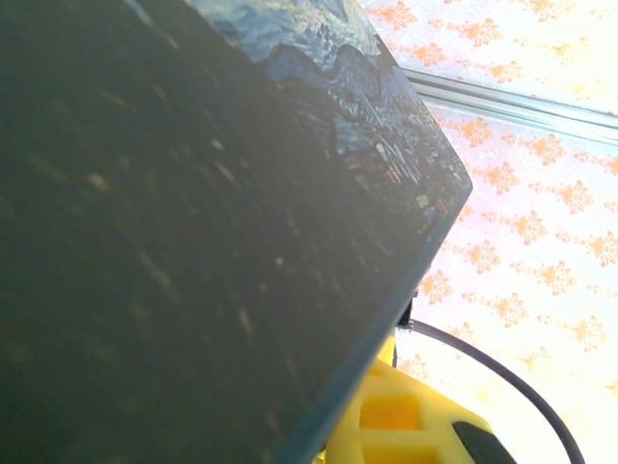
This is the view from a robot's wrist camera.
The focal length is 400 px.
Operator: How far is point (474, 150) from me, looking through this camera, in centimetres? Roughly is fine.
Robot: Approx. 70 centimetres
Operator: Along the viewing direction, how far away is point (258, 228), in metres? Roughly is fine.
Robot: Approx. 0.06 metres
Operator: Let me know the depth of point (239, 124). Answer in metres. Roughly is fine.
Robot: Approx. 0.06 metres
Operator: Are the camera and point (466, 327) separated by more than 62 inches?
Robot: No
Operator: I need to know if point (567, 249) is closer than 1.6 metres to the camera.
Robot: Yes
